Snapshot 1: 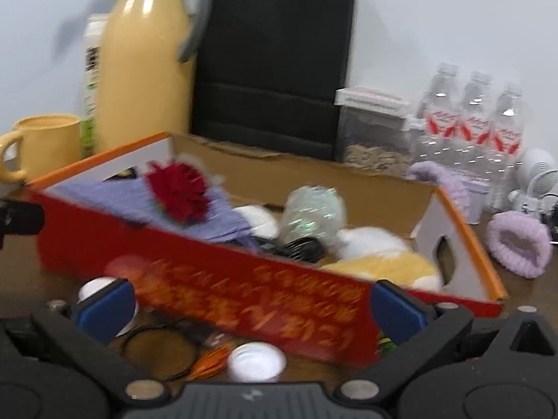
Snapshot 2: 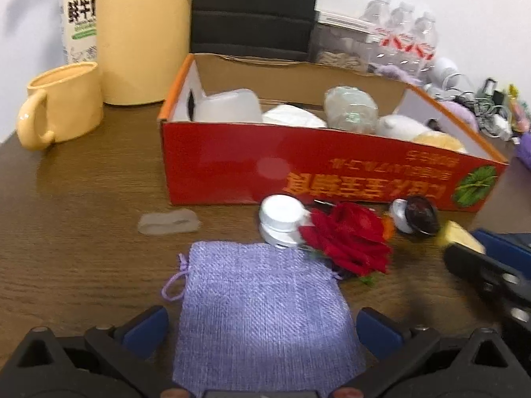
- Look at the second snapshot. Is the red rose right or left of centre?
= right
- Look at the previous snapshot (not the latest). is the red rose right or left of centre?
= left
